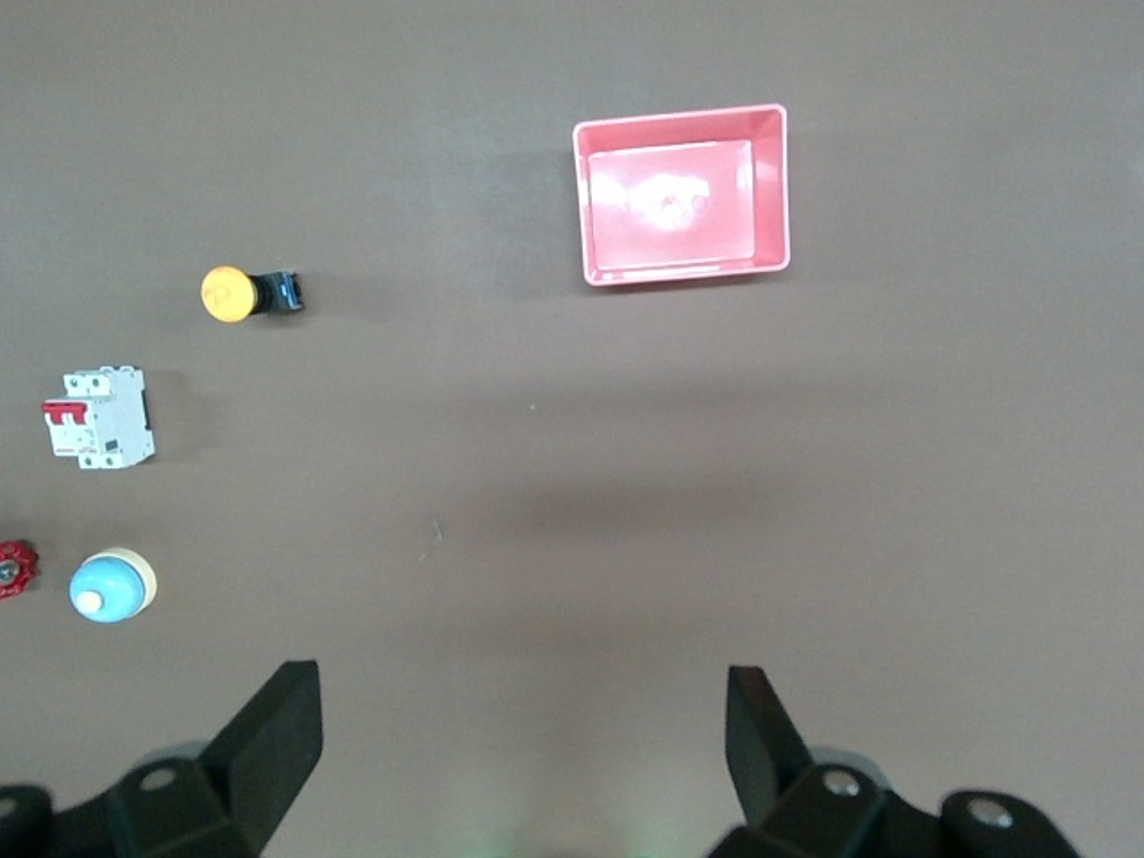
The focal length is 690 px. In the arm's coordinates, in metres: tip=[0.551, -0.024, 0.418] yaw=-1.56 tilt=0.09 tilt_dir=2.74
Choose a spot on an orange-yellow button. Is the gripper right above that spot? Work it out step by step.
Orange-yellow button: at (227, 290)
Going straight down, the gripper lands at: (575, 405)
Error right in the image ≈ -0.242 m
Error up in the image ≈ 0.098 m
Image right, in the arm's axes = (cos(yaw), sin(yaw)) = (cos(-1.56), sin(-1.56)) = (0.011, -1.000)
Image up, in the arm's axes = (-sin(yaw), cos(yaw)) = (1.000, 0.011)
Move = error right * image right + error up * image up = -0.242 * (0.011, -1.000) + 0.098 * (1.000, 0.011) = (0.095, 0.243) m
New position = tip + move = (0.551, -0.024) + (0.095, 0.243) = (0.646, 0.219) m
Distance to move = sqrt(0.095^2 + 0.243^2) = 0.261 m
Lined up (within 0.02 m)? 0.261 >= 0.02, so no
